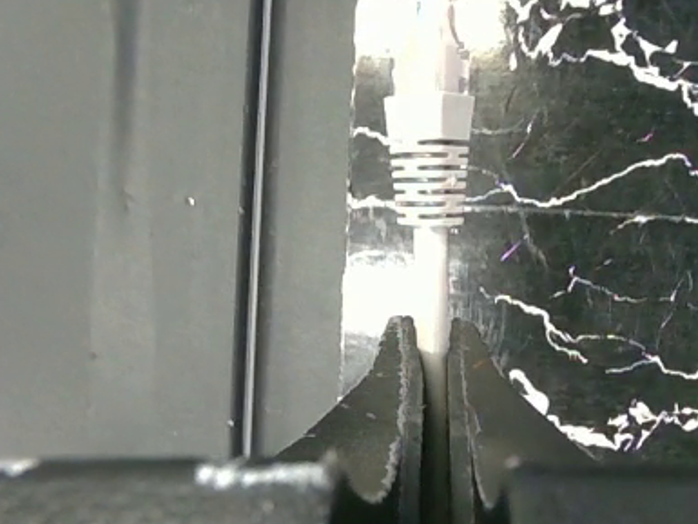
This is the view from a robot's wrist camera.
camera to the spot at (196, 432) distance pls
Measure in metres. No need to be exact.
0.30 m
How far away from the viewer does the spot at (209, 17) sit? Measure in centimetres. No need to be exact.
30 cm
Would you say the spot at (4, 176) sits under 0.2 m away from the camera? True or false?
False
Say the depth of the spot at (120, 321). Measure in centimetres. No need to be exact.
31 cm
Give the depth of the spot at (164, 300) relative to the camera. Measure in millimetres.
306 mm
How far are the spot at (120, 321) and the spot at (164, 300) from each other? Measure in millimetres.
21 mm
